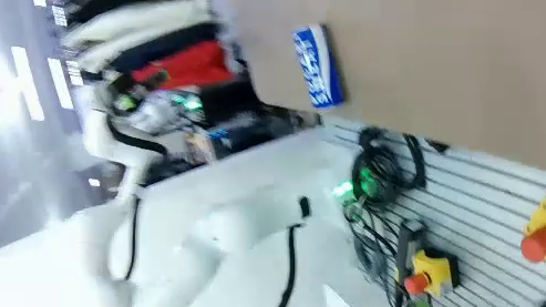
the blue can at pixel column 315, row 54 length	0.132 m
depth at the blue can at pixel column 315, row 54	0.586 m
